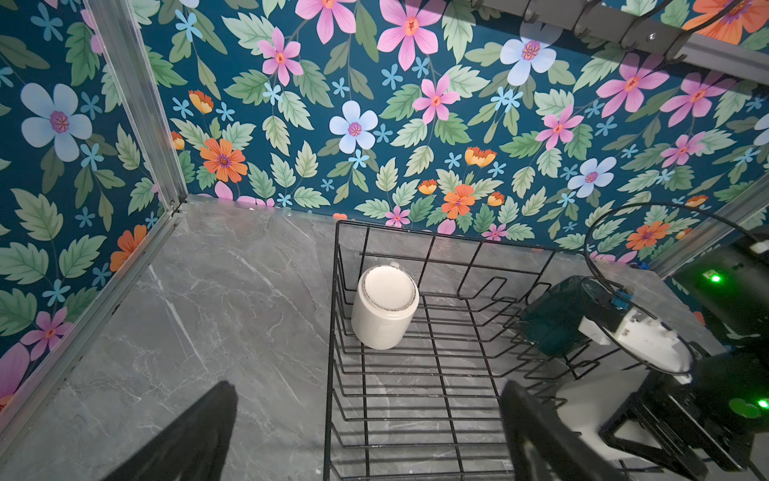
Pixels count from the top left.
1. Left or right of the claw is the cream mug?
right
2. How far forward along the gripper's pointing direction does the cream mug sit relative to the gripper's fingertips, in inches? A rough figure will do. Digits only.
8
